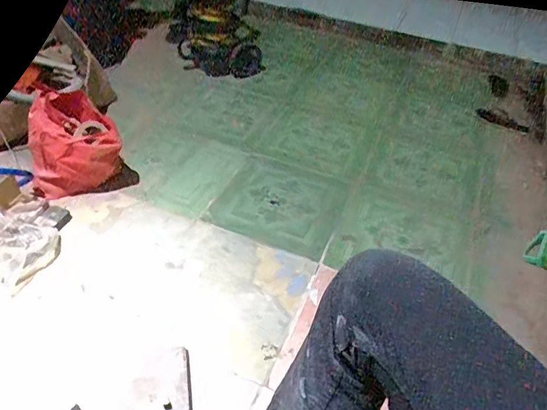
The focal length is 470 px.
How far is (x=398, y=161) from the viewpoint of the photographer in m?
1.781

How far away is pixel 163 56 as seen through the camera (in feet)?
5.927

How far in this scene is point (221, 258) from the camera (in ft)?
4.208

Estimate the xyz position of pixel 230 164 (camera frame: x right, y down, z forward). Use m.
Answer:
(-0.142, -0.133, 1.526)

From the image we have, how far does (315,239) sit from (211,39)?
0.931m

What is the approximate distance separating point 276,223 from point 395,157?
592 millimetres

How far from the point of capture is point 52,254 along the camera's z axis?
1248 millimetres

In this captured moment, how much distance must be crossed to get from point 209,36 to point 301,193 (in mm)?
787

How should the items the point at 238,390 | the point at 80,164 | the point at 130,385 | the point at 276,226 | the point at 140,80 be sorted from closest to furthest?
the point at 130,385 → the point at 238,390 → the point at 80,164 → the point at 276,226 → the point at 140,80

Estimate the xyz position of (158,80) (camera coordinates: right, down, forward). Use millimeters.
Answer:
(-439, -480, 1785)

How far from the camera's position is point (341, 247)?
4.279 ft

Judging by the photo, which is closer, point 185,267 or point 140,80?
point 185,267

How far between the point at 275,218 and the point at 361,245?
0.934 feet

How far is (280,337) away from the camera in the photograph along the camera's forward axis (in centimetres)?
113.2

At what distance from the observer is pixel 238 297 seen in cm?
118.7

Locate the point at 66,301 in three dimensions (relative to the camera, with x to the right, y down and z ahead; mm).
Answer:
(-514, 240, 1158)

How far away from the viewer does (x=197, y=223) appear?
138.6 centimetres

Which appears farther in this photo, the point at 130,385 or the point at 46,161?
the point at 46,161

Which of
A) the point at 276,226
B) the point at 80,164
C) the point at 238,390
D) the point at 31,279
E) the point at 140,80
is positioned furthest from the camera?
the point at 140,80

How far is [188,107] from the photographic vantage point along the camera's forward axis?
174.3 cm

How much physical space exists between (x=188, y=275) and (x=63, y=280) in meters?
0.318

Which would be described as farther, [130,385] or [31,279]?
[31,279]

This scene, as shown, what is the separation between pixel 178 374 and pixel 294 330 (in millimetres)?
572
